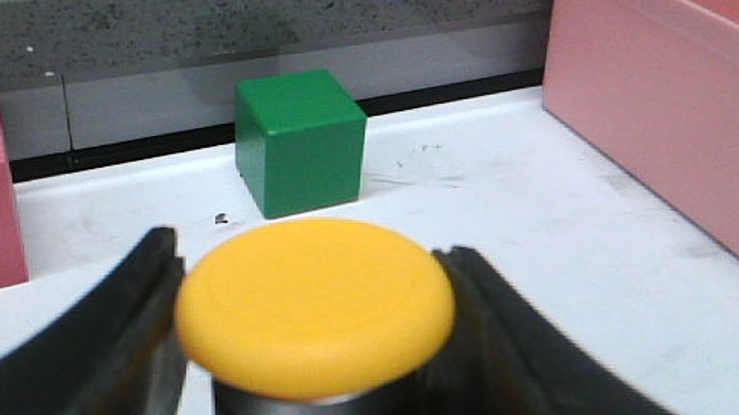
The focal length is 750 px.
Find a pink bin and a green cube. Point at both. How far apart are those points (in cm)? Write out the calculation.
Pink bin: at (677, 57), depth ≈ 34.6 cm
Green cube: at (300, 124), depth ≈ 33.1 cm
Difference in the image plane ≈ 17.5 cm
Depth difference = 34.6 - 33.1 = 1.5 cm
Straight-line distance = √(difference in the image plane² + depth difference²) = √(17.5² + 1.5²) = 17.6 cm
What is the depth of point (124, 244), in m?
0.329
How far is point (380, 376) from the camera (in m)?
0.092
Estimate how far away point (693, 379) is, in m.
0.283
